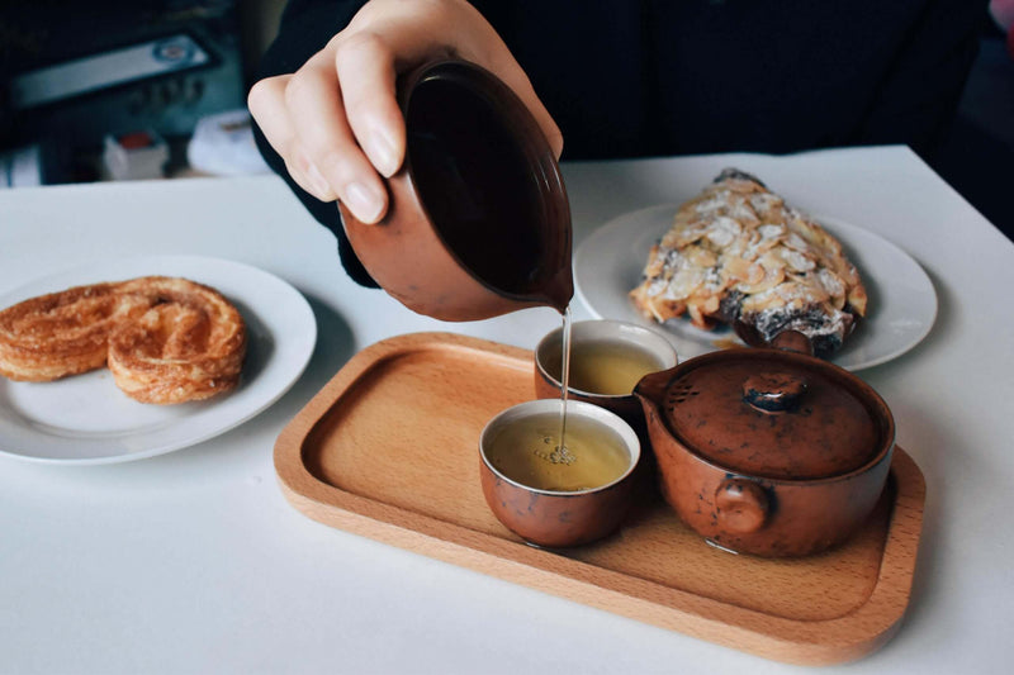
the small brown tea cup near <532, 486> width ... 58 mm
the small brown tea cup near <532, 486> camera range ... 467 mm
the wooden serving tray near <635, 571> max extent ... 247 mm
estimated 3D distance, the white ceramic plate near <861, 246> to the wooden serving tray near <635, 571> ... 292 mm
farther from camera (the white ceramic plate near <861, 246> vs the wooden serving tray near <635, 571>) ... The white ceramic plate
